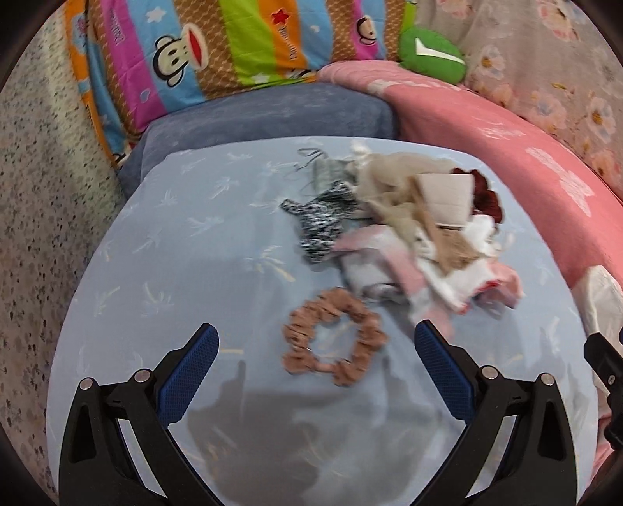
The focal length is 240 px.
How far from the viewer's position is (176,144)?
0.42 m

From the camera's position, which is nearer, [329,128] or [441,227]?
[441,227]

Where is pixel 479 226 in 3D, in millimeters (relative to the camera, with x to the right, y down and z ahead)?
(146, -25, 177)

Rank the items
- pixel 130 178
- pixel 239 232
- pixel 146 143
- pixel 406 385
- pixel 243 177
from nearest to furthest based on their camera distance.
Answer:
1. pixel 406 385
2. pixel 239 232
3. pixel 243 177
4. pixel 146 143
5. pixel 130 178

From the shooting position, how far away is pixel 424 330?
10.0cm

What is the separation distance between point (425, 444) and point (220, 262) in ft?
0.78

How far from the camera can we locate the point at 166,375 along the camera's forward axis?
6.5 centimetres

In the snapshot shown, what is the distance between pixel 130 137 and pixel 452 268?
3.126 ft

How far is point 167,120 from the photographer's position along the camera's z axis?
1.817ft

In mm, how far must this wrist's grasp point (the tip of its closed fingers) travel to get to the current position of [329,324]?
57

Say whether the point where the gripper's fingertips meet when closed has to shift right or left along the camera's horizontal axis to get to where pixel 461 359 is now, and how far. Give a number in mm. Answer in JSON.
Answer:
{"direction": "right", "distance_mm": 56}

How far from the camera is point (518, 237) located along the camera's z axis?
0.24 meters

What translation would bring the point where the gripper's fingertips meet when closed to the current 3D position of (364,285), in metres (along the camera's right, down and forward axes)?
(0.036, -0.011, 0.047)

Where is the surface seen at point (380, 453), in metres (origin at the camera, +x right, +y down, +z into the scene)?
(0.043, 0.136, 0.117)

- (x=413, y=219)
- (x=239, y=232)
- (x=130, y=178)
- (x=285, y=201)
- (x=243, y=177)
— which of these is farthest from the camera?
(x=130, y=178)

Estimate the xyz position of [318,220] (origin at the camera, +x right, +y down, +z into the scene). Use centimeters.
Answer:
(0.2, -3.0, 21.1)

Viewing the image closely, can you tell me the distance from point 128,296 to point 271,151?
0.30m

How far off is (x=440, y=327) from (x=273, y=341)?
129 mm

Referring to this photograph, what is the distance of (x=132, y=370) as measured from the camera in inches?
5.78

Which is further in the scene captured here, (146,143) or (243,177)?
(146,143)

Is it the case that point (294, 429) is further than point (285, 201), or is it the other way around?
point (285, 201)

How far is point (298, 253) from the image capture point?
22.7 cm

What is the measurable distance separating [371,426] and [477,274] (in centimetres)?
14.0

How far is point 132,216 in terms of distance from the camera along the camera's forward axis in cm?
28.1

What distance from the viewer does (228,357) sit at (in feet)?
0.54

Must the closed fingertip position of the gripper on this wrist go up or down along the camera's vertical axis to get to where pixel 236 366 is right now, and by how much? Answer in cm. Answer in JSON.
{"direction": "down", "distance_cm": 5.0}

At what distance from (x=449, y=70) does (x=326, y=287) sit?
1228 millimetres
